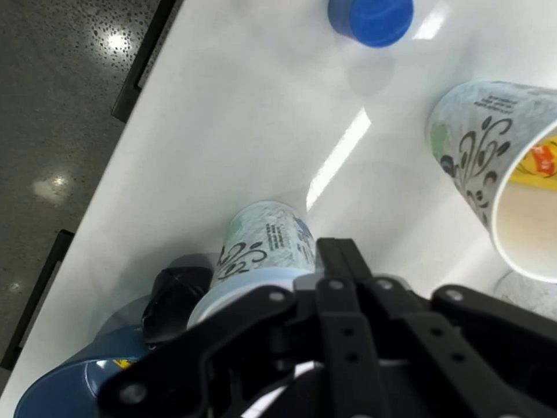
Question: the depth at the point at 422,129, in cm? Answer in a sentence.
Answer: The range from the camera to the point at 422,129 is 28.2 centimetres.

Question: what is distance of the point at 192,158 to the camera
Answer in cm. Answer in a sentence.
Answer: The point at 192,158 sits 27.9 centimetres from the camera.

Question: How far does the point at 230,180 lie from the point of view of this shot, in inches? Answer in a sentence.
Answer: In this image, the depth of the point at 230,180 is roughly 11.4 inches.

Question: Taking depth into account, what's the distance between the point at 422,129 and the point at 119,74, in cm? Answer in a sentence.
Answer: The estimated distance from the point at 119,74 to the point at 422,129 is 92.4 centimetres.

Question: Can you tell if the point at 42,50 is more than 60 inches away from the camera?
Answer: no

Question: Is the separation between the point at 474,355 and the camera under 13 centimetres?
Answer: yes

